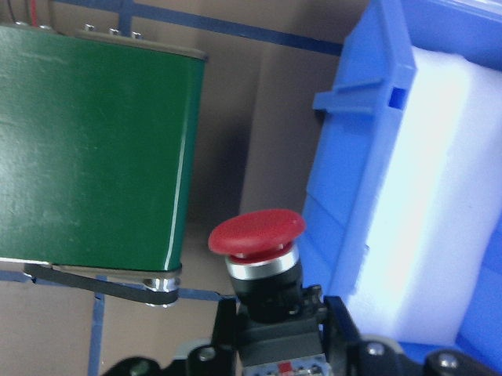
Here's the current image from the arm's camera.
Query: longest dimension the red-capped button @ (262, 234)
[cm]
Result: 3.9cm
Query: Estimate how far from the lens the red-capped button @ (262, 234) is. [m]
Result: 0.141m
